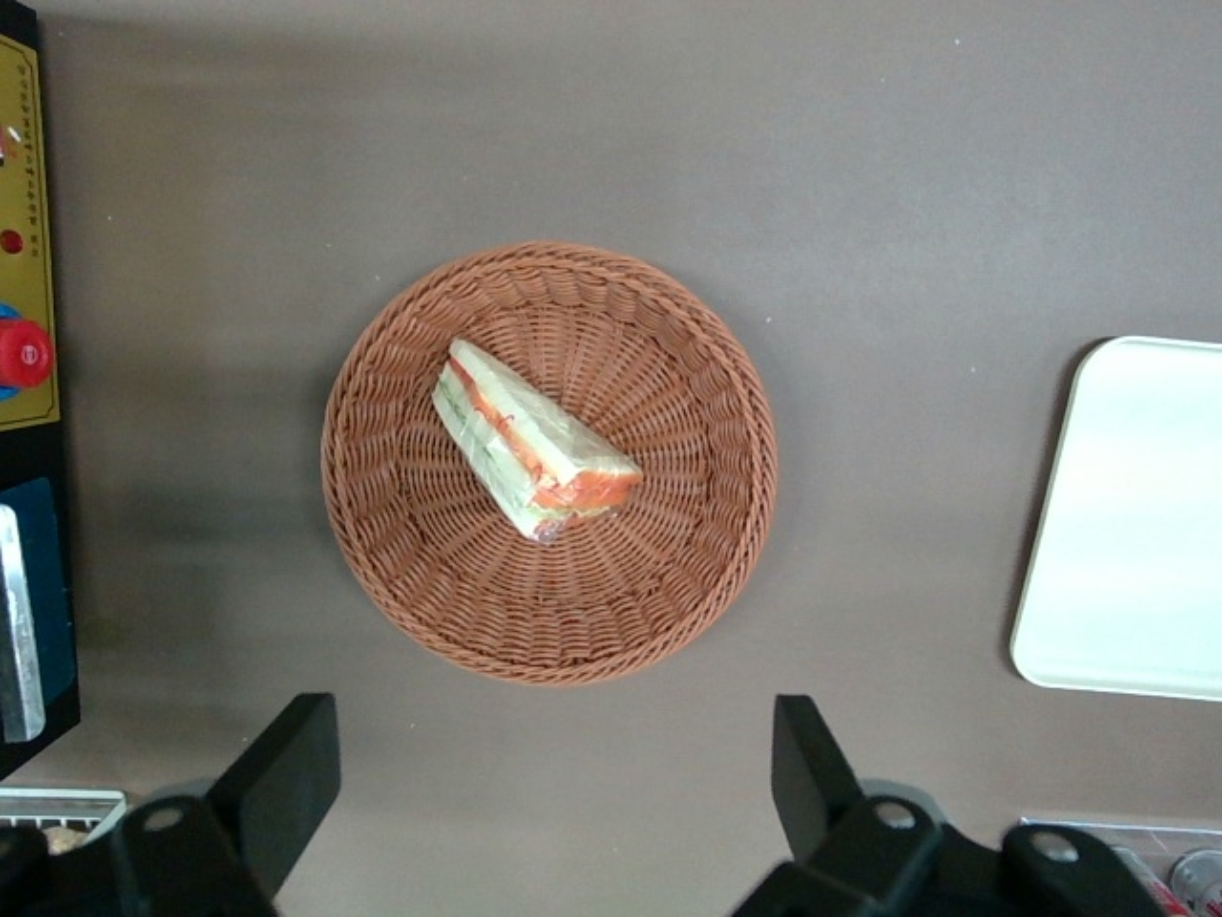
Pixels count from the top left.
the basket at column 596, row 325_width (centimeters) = 29
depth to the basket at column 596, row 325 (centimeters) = 49
